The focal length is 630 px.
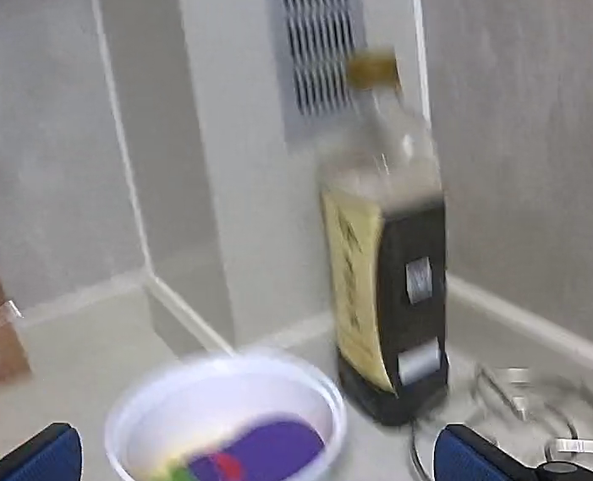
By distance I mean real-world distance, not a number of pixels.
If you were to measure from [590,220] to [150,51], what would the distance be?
1.116ft

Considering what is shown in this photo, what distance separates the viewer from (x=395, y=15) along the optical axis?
469mm

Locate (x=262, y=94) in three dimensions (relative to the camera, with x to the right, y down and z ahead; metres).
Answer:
(-0.023, -0.101, 0.430)

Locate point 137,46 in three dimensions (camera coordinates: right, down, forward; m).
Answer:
(-0.124, -0.156, 0.474)

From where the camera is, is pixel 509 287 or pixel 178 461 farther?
pixel 509 287

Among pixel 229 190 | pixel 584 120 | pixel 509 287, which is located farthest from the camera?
pixel 509 287

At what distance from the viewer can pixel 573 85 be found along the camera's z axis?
0.386 meters

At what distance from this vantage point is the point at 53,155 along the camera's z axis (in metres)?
0.551

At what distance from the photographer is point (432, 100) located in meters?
0.504

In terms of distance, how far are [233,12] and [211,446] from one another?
29.7 cm

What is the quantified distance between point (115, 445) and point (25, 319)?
0.271 m

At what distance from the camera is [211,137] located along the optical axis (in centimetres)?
42.2

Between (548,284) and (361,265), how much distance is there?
0.499 ft

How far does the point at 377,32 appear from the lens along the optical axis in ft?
1.524

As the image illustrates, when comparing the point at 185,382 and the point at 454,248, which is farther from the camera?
the point at 454,248

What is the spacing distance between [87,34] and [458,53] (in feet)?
1.061

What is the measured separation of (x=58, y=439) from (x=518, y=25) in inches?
15.86

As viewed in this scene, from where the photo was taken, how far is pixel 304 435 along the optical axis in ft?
1.301

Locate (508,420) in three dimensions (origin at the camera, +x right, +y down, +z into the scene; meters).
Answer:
(0.161, 0.132, 0.442)

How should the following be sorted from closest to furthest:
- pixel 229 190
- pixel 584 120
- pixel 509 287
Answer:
1. pixel 584 120
2. pixel 229 190
3. pixel 509 287

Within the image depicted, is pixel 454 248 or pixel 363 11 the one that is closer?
pixel 363 11

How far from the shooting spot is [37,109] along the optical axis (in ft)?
1.741

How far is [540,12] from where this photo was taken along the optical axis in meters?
0.387
